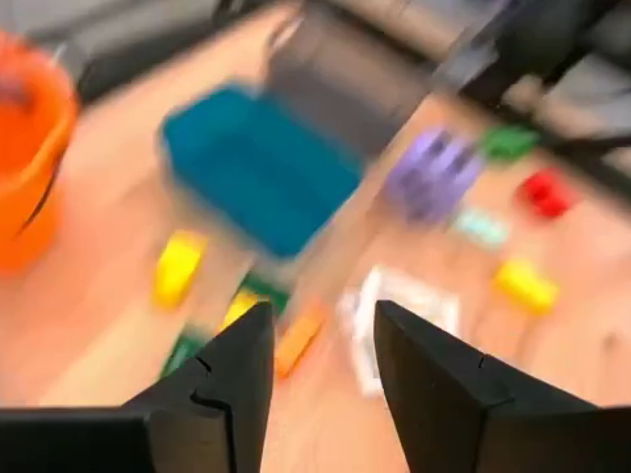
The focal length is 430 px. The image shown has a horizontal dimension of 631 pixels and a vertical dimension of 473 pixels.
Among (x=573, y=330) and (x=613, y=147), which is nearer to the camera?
(x=573, y=330)

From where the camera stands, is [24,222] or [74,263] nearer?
[24,222]

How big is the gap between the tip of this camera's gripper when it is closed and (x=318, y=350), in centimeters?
29.5

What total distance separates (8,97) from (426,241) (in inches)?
17.16

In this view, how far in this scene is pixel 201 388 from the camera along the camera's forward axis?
2.43 inches

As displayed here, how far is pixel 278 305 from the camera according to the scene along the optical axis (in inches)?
14.89

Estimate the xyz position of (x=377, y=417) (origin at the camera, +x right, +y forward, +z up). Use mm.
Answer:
(54, 377, -159)

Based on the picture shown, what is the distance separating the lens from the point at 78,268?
359mm

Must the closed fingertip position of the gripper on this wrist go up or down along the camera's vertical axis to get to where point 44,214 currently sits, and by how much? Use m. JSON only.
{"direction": "up", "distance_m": 0.038}

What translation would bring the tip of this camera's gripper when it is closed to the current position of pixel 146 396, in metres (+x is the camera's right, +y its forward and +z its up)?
(-0.026, -0.050, -0.003)

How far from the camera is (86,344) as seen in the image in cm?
32.9

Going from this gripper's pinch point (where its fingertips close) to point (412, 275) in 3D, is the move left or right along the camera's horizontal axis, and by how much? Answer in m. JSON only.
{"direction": "right", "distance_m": 0.103}

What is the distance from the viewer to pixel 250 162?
19.19 inches

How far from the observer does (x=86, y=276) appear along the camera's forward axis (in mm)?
358

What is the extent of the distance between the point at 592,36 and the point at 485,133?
0.399m

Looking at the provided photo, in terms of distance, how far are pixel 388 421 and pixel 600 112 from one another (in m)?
0.717

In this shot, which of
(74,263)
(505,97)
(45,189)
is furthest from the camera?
(505,97)

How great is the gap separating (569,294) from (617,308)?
0.220 ft

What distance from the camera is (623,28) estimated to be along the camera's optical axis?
852mm

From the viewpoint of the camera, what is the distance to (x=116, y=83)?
1.577 ft

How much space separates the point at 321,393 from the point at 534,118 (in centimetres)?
55.6

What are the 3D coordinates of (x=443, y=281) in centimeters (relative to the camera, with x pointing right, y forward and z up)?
(14.1, 48.5, -5.1)

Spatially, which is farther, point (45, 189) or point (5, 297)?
point (5, 297)

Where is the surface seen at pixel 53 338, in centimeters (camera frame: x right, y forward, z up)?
(-21.1, 32.3, -8.2)

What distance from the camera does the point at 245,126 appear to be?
19.49 inches

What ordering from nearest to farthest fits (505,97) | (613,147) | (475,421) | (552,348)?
1. (475,421)
2. (552,348)
3. (613,147)
4. (505,97)

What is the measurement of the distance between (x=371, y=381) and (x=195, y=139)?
12.11 inches
